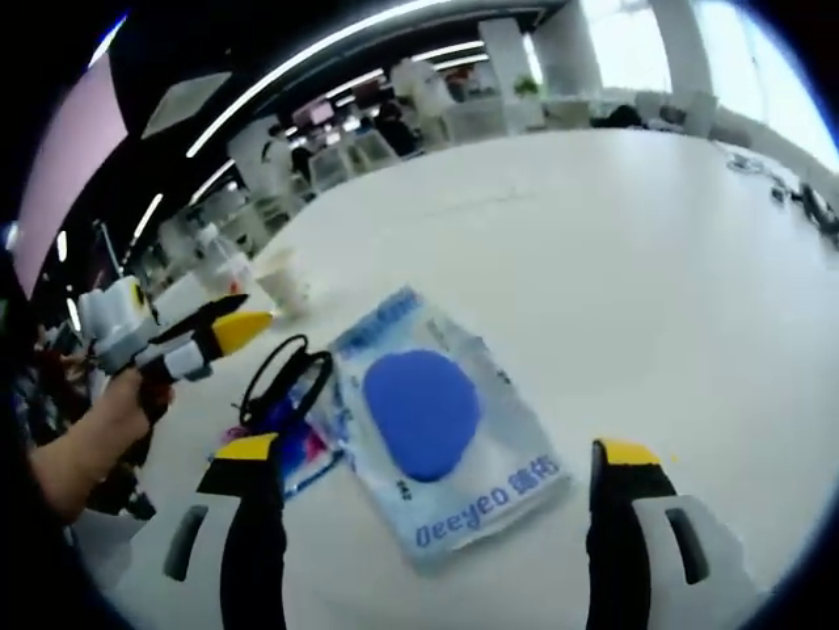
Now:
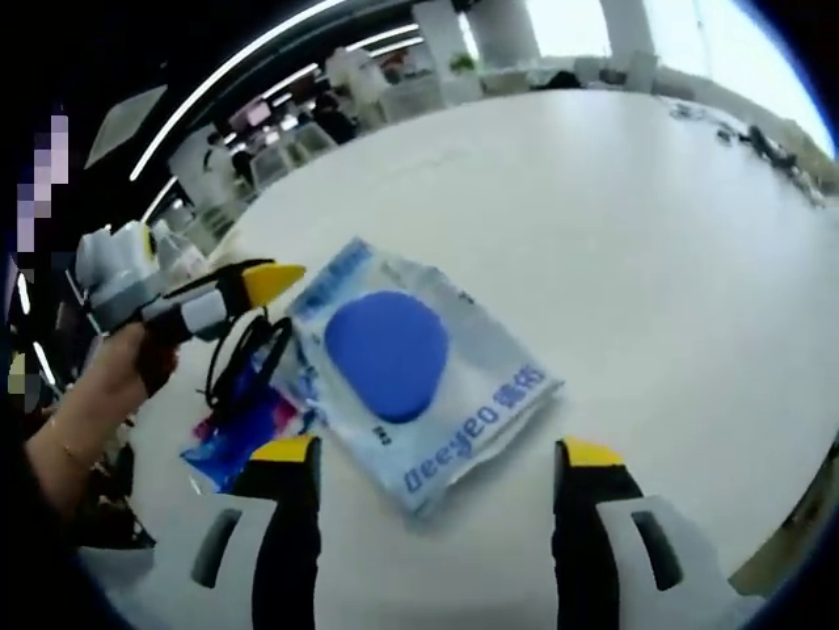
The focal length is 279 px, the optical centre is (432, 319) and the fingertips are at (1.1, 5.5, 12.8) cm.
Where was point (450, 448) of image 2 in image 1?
[461, 517]
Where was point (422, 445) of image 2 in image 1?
[438, 508]
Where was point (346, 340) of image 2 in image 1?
[384, 391]
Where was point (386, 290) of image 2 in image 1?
[428, 350]
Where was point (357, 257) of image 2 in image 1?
[404, 307]
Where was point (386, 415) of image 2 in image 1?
[410, 472]
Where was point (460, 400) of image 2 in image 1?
[480, 475]
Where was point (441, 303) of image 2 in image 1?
[478, 374]
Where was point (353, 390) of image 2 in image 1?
[383, 441]
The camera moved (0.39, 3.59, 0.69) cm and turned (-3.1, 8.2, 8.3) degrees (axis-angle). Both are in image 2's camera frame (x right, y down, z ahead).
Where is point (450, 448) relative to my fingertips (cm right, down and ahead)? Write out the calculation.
Same point in image 1: (461, 517)
Lens distortion: too large to triangulate
Depth by eye ≈ 12.0 cm
Right of the camera ≈ 0.8 cm
Down from the camera ≈ 6.0 cm
Offset = (right, down, depth) - fingertips = (0.8, 6.0, 12.0) - (1.1, 5.5, 12.8) = (-0.3, 0.5, -0.8) cm
If I closed now, would that point be between the fingertips? yes
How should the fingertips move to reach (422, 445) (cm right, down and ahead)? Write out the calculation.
Same point in image 1: (438, 508)
Lens distortion: too large to triangulate
Depth by eye ≈ 13.3 cm
Right of the camera ≈ -0.5 cm
Down from the camera ≈ 6.5 cm
Offset = (right, down, depth) - fingertips = (-0.5, 6.5, 13.3) - (1.1, 5.5, 12.8) = (-1.6, 1.0, 0.5) cm
If I closed now, would that point be between the fingertips? maybe
